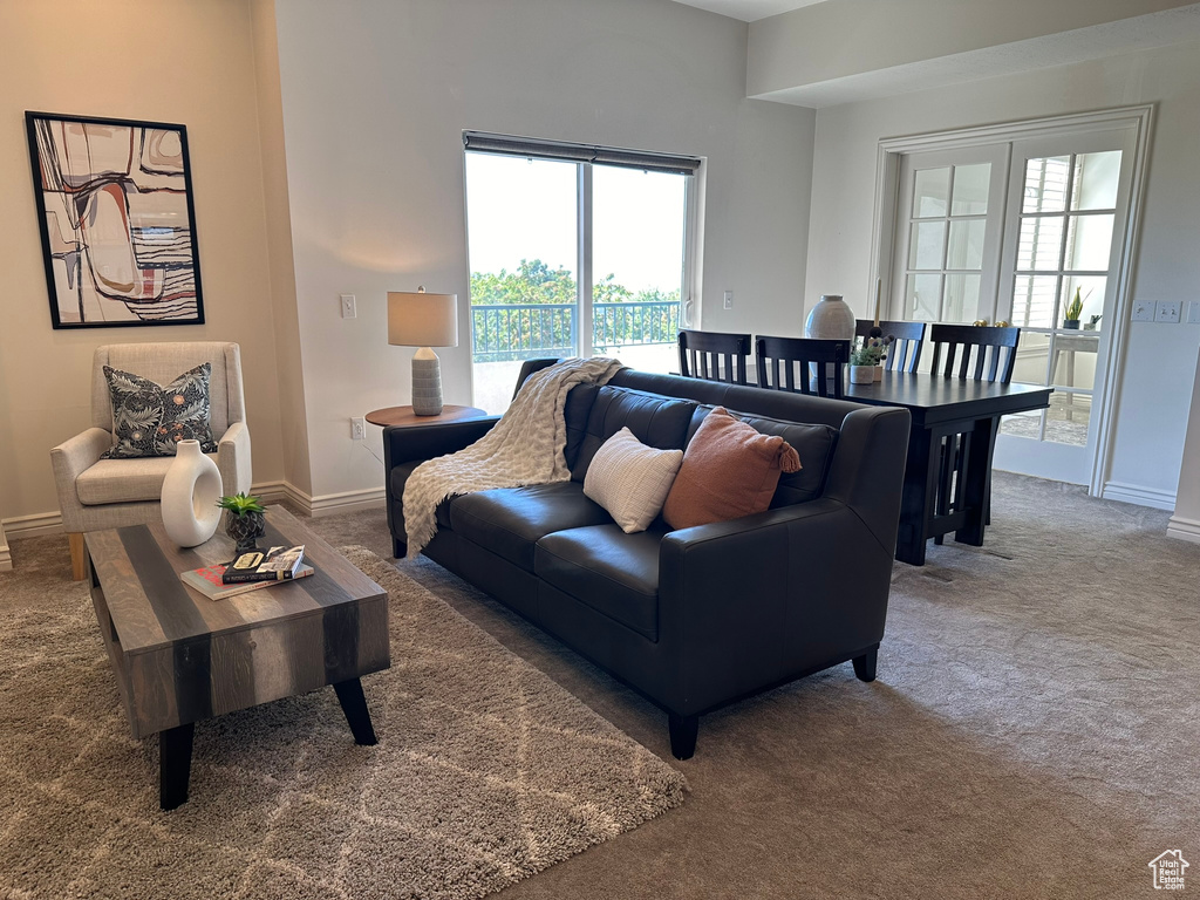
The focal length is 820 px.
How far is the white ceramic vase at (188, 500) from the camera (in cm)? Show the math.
Edges: (192, 439), (192, 547)
Physical size ~ 32.3 cm
Size in the image = 547 - 439 = 108 px
Depth = focal length * physical size / size in the image = 820 * 32.3 / 108 = 245.2 cm
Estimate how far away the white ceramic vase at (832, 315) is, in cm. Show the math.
Edges: (805, 321), (855, 321)
Physical size ~ 23.9 cm
Size in the image = 855 - 805 = 50 px
Depth = focal length * physical size / size in the image = 820 * 23.9 / 50 = 392.0 cm
